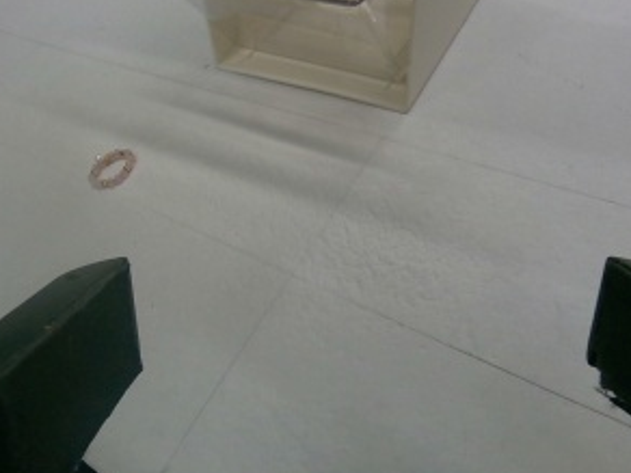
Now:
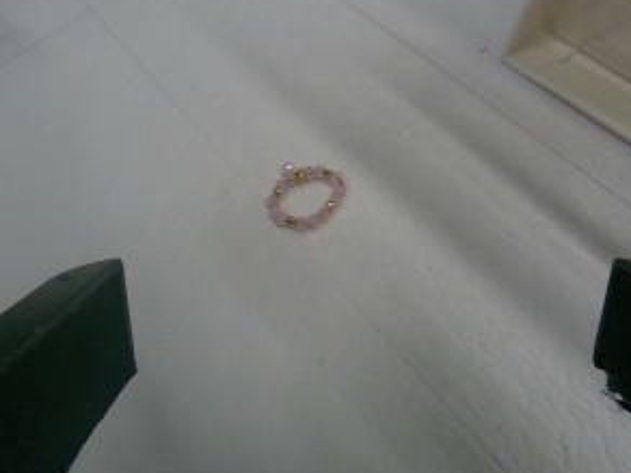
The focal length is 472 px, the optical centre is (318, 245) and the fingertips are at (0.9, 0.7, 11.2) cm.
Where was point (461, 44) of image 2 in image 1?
[194, 66]
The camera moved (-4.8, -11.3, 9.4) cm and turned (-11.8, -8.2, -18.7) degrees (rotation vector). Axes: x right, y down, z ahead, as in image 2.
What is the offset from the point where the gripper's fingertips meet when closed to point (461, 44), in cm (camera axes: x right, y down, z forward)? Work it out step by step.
Same point in image 1: (194, 66)
Lens distortion: small
Without the rotation = (194, 66) rotated by (11.8, 8.2, 18.7) degrees = (339, -74)
Disparity in x = 339 - 461 = -122 px
Pixels from centre = 339 - 318 = 21 px
Depth = (focal length · move right - pixels from centre · move ahead) / disparity = (472 · (-4.8) - 21 · 9.4) / (-122) = (-2265.6 - 197.4) / (-122) = -2463 / (-122) = 20.2 cm
Right of the camera = (x - centre x) · depth / focal length = (461 - 318) · 20.2 / 472 = 6.1 cm
Down from the camera = (y - centre y) · depth / focal length = (44 - 245) · 20.2 / 472 = -8.6 cm
From the fingertips = (right, down, depth) - fingertips = (6.1, -8.6, 20.2) - (0.9, 0.7, 11.2) = (5.2, -9.3, 9.0) cm
Between the fingers? no
